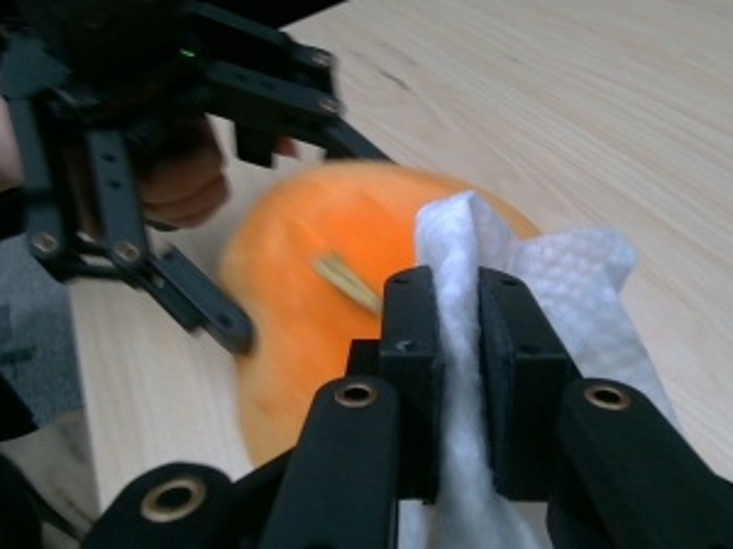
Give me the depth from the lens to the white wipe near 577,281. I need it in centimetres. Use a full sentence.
The white wipe near 577,281 has a depth from the camera of 12.4 centimetres.
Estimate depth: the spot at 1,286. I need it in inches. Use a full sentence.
Relative to the camera, the spot at 1,286 sits at a depth of 58.5 inches.
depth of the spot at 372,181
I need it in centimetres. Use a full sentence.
Looking through the camera, the spot at 372,181 is about 14.9 centimetres away.
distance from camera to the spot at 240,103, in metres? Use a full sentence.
The estimated depth of the spot at 240,103 from the camera is 0.198 metres.
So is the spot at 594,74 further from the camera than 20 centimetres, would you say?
Yes.
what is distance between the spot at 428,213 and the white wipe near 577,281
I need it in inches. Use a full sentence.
Measured in 3D, the distance from the spot at 428,213 to the white wipe near 577,281 is 1.6 inches.
